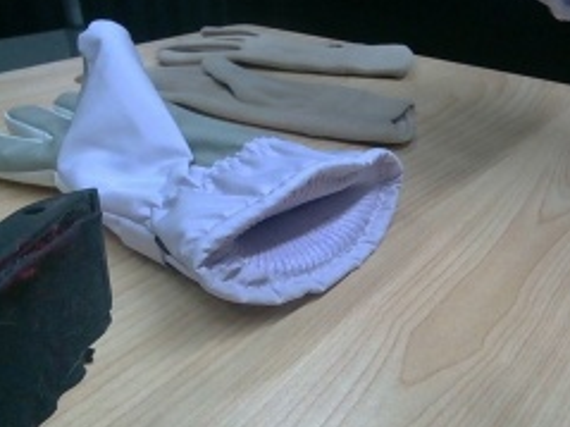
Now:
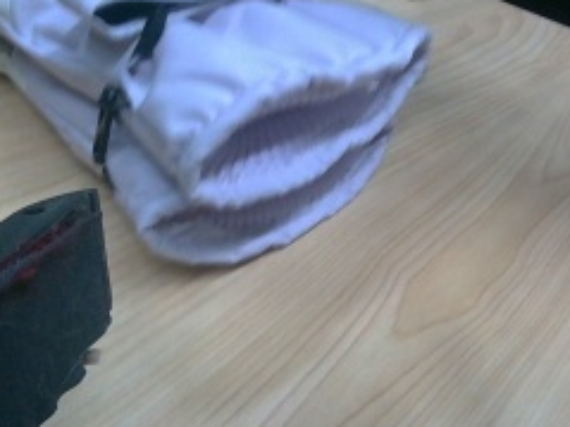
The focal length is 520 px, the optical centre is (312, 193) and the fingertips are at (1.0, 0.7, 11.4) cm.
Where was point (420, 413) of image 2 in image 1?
out of view
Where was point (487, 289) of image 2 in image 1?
[491, 331]
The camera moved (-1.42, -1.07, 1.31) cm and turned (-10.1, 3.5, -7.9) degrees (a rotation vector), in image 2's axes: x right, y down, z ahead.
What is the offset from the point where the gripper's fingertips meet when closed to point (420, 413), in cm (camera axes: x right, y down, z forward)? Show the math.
Match in image 1: out of view, so can't triangulate
Depth ≈ 14.4 cm
Right of the camera = (x - centre x) · depth / focal length = (420 - 312) · 14.4 / 520 = 3.0 cm
Down from the camera = (y - centre y) · depth / focal length = (413 - 193) · 14.4 / 520 = 6.1 cm
Offset = (right, down, depth) - fingertips = (3.0, 6.1, 14.4) - (1.0, 0.7, 11.4) = (2.0, 5.4, 3.0) cm
Between the fingers? no
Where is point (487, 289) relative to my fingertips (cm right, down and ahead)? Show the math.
Match in image 1: (491, 331)
Lens distortion: small
With the camera's turn undone = (491, 331) rotated by (10.1, -3.5, 7.9) degrees = (438, 255)
Parallax in x = 438 - 487 = -49 px
Pixels from centre = 438 - 312 = 126 px
Depth = (focal length · move right - pixels from centre · move ahead) / parallax = (520 · (-1.42) - 126 · 1.31) / (-49) = (-738.4 - 165.06) / (-49) = -903.46 / (-49) = 18.4 cm
Right of the camera = (x - centre x) · depth / focal length = (487 - 312) · 18.4 / 520 = 6.2 cm
Down from the camera = (y - centre y) · depth / focal length = (289 - 193) · 18.4 / 520 = 3.4 cm
Offset = (right, down, depth) - fingertips = (6.2, 3.4, 18.4) - (1.0, 0.7, 11.4) = (5.2, 2.7, 7.0) cm
Between the fingers? no
